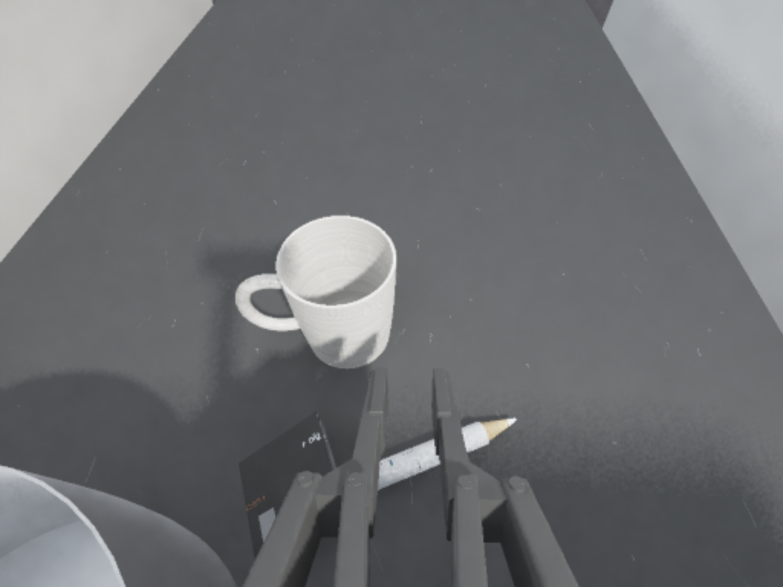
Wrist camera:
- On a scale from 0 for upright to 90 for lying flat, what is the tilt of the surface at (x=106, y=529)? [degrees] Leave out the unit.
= 0
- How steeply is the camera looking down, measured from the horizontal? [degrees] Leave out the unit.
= 55
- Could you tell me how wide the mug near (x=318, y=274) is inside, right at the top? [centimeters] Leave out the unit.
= 7.6
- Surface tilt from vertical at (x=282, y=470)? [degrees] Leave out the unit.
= 57
